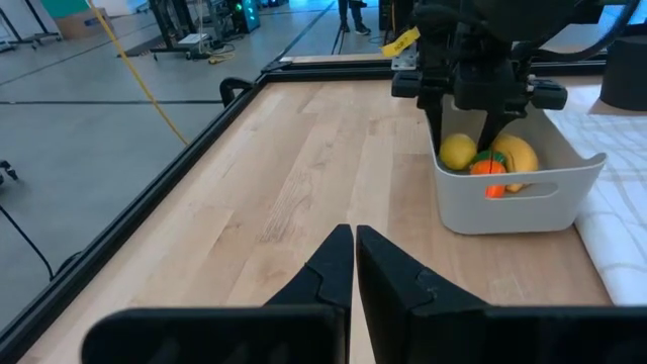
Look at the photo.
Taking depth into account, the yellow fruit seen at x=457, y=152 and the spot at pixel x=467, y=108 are 3 inches apart.
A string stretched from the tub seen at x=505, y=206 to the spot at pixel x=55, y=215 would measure 99 inches.
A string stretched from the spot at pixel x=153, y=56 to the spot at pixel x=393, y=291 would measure 227 inches.
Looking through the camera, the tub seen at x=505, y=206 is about 12 inches away.
